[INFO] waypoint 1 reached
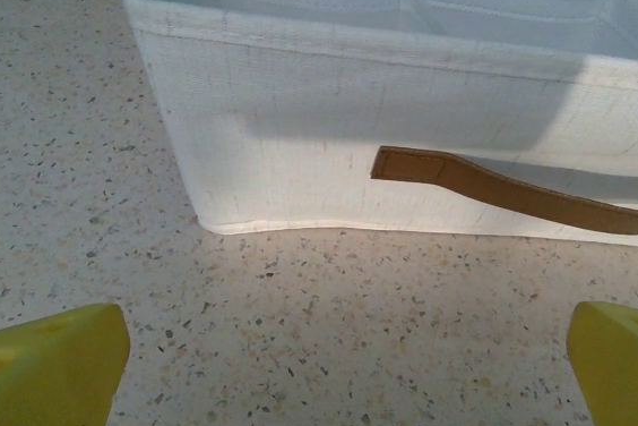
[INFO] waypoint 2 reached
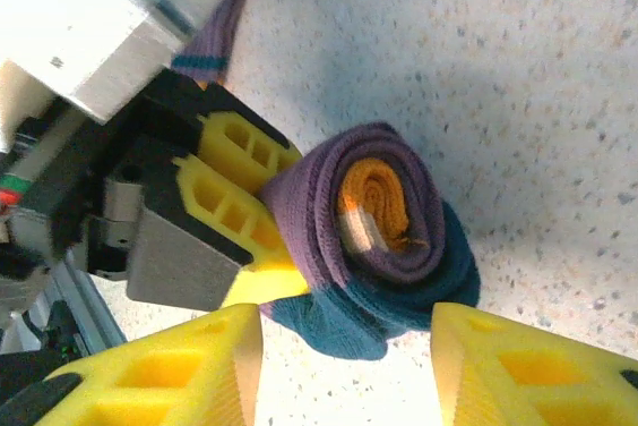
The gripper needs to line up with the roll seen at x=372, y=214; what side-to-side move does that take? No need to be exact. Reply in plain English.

Approximately 8 mm to the right.

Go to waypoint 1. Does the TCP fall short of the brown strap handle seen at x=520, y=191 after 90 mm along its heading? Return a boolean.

False

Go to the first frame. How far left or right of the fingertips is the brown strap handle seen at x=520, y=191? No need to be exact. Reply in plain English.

My estimate is 61 mm to the right.

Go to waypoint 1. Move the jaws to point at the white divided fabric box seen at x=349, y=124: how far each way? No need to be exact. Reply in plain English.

Needs 2 mm to the right and 20 mm up to point at the white divided fabric box seen at x=349, y=124.

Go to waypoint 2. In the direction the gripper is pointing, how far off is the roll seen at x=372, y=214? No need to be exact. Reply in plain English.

40 mm more.

